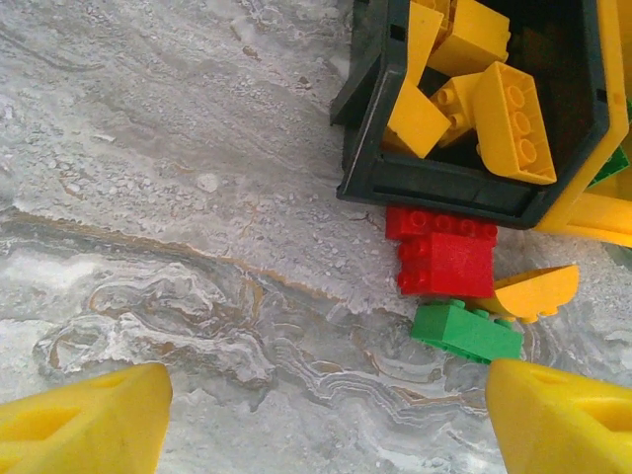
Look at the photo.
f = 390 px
**Camera distance of the black bin near <434, 188>?
a) 198 mm b) 141 mm**
a

**Camera distance of the red brick near <446, 262>?
a) 1756 mm b) 201 mm c) 414 mm d) 852 mm**
b

**Camera distance of the point at <507, 326>?
a) 208 mm b) 442 mm c) 46 mm d) 98 mm**
a

**Camera distance of the point at <482, 289>?
a) 58 mm b) 31 mm c) 109 mm d) 204 mm**
d

**Camera distance of the point at <165, 39>?
a) 145 mm b) 209 mm**
b

**Camera distance of the point at <413, 319>?
a) 360 mm b) 581 mm c) 936 mm d) 223 mm**
d

**Is the point at <602, 70> less than 330 mm away from where the picture was taken?
a) No b) Yes**
b

**The point at <461, 359>: how much farther than the point at <398, 176>?
a) 96 mm b) 38 mm c) 60 mm d) 24 mm**
b

